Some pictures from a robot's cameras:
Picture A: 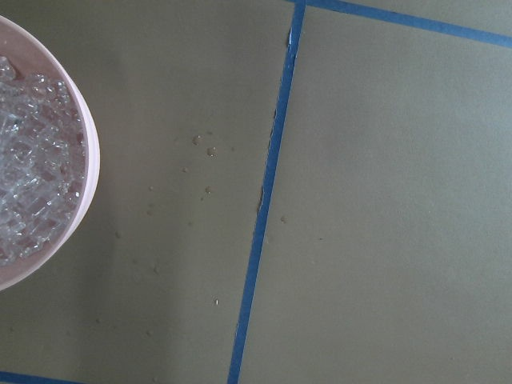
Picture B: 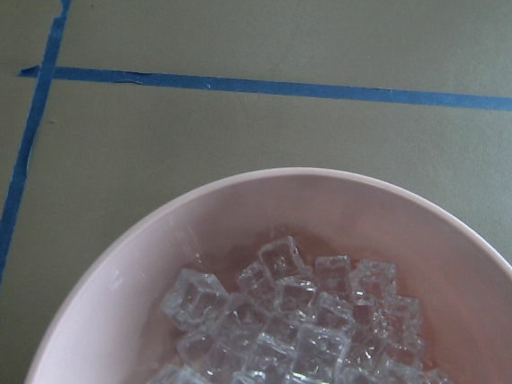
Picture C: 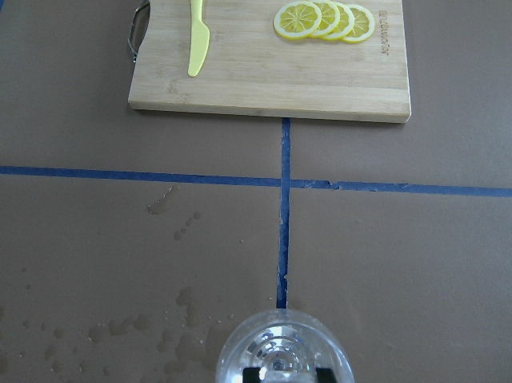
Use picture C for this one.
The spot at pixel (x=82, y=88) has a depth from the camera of 46.0 centimetres.
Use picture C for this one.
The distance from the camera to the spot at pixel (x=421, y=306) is 37.0 centimetres.
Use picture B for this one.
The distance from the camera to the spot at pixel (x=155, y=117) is 28.1 centimetres.
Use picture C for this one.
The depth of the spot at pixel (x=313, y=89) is 43.6 centimetres.
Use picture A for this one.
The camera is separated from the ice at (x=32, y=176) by 29.5 centimetres.
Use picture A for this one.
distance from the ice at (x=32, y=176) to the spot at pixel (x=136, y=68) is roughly 13.0 centimetres
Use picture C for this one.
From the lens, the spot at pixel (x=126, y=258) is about 38.9 centimetres away.
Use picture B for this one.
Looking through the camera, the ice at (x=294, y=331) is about 20.4 centimetres away.
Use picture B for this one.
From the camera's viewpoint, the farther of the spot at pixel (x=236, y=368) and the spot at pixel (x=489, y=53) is the spot at pixel (x=489, y=53).
